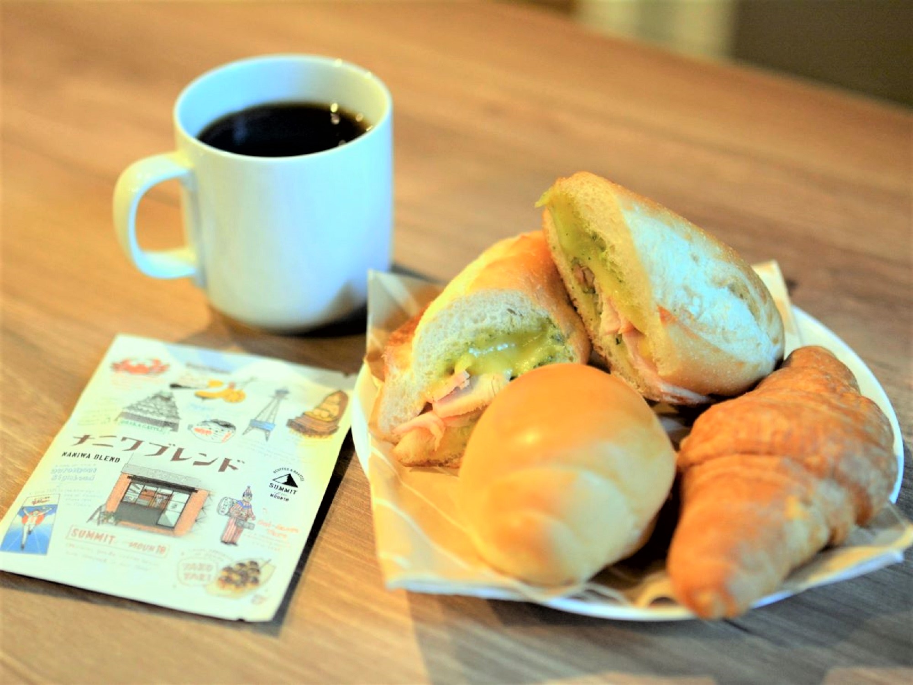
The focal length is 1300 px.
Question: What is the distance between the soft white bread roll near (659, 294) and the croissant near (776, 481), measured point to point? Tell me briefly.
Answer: The distance is about 83 mm.

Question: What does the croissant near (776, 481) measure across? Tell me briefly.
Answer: My estimate is 63 mm.

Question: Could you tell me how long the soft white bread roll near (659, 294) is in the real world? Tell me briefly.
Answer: Maybe 105 mm.

